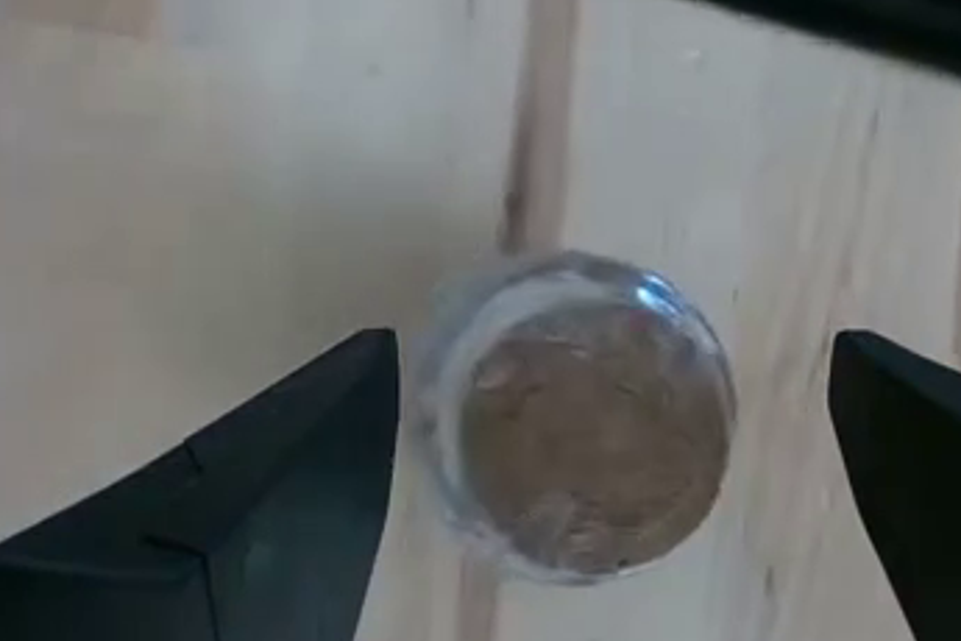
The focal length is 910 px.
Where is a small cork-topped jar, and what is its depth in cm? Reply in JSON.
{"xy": [577, 391], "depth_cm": 9.9}
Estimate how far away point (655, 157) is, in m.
0.163
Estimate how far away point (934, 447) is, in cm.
8.2
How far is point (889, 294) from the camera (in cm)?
16.9
